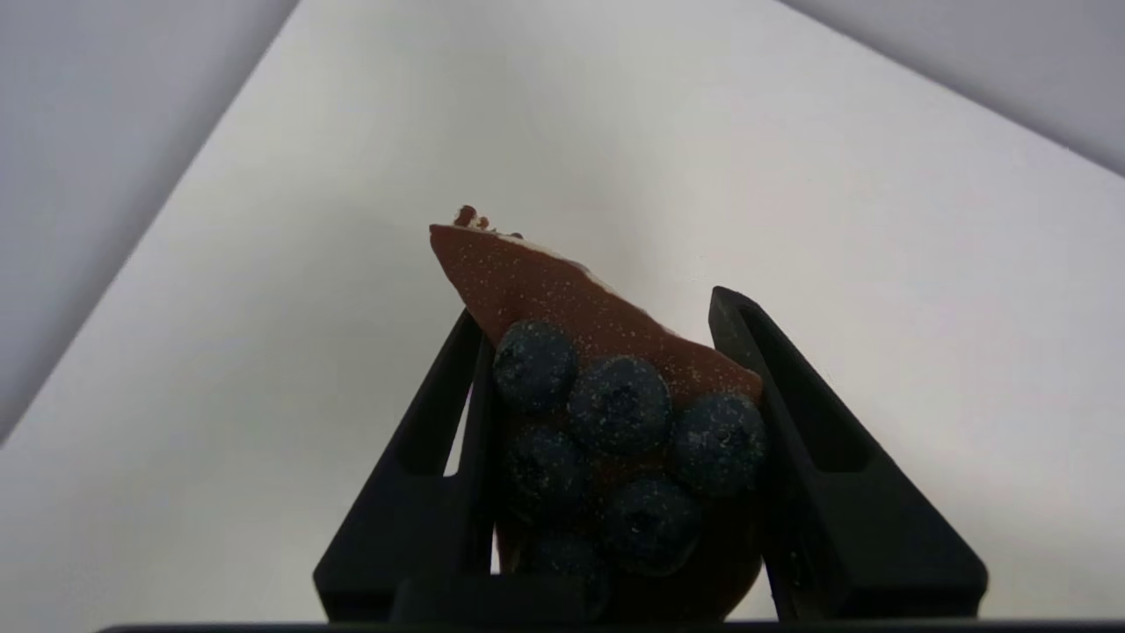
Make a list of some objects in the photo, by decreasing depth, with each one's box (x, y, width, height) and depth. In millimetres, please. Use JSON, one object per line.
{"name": "blueberry", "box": [493, 321, 84, 94], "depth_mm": 101}
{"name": "blueberry", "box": [503, 426, 87, 99], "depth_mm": 96}
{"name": "blueberry", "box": [568, 356, 103, 100], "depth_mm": 95}
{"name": "blueberry", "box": [602, 477, 100, 100], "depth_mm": 93}
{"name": "blueberry", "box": [670, 394, 97, 103], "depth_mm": 93}

